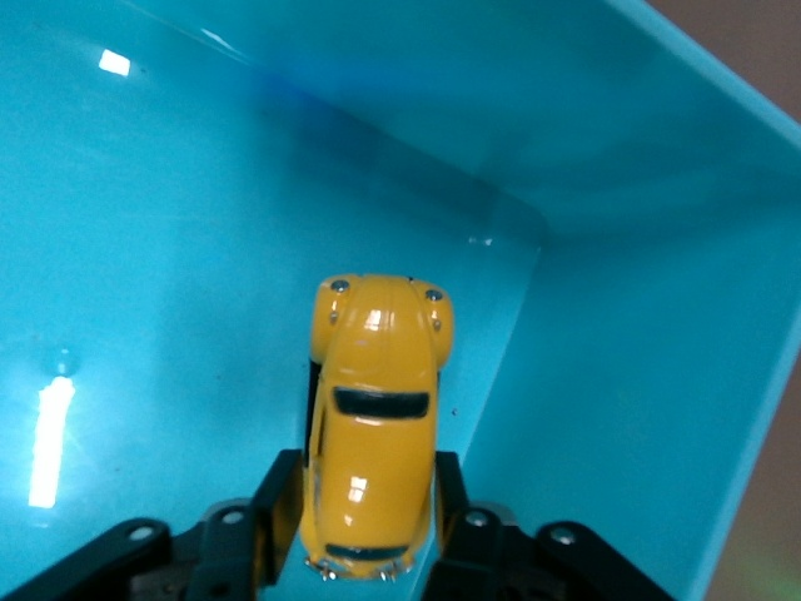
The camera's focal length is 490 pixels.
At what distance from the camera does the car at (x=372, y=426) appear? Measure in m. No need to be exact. 0.14 m
